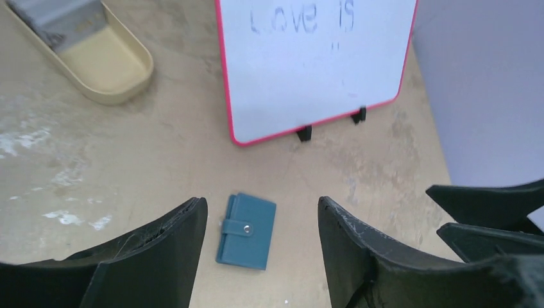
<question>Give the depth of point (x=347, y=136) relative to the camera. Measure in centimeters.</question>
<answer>approx. 59.0 centimetres</answer>
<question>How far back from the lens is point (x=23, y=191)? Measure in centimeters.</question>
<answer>approx. 32.6 centimetres</answer>
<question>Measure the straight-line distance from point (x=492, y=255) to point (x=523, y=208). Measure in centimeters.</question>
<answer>approx. 11.2 centimetres</answer>
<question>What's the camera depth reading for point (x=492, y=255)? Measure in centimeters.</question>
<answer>approx. 19.6 centimetres</answer>
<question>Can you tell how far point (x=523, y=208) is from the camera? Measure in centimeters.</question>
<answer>approx. 26.5 centimetres</answer>
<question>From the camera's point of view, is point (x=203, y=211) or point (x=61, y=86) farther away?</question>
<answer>point (x=61, y=86)</answer>
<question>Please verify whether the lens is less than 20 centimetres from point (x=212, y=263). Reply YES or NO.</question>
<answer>NO</answer>
